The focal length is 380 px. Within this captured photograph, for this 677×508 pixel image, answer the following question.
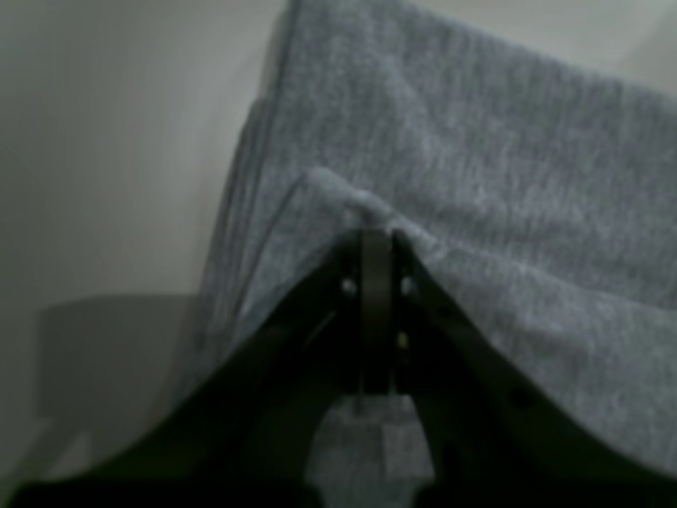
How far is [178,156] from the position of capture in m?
0.120

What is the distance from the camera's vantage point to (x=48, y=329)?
122 mm

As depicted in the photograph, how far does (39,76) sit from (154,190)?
4.5 cm

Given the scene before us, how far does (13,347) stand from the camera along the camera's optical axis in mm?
123

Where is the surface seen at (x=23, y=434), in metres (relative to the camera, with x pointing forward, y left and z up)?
(0.124, 0.097, -0.056)

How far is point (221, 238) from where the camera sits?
0.400ft

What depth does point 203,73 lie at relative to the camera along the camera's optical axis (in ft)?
0.387

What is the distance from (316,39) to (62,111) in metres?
0.077

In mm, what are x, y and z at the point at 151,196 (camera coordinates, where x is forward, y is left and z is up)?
(120, 56, 17)

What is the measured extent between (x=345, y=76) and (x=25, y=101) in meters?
0.094

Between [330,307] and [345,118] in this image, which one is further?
[345,118]

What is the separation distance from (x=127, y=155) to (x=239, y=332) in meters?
0.062

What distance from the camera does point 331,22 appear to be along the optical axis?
117 mm

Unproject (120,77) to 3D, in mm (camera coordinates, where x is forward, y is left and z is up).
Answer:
(117, 63, 52)

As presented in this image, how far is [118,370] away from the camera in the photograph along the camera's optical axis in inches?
4.81

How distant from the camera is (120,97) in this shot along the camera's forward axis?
0.118m

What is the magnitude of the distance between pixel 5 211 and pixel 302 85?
96 millimetres

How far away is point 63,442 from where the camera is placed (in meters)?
0.124

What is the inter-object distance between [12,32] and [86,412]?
0.114 meters

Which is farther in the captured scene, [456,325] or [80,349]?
[80,349]
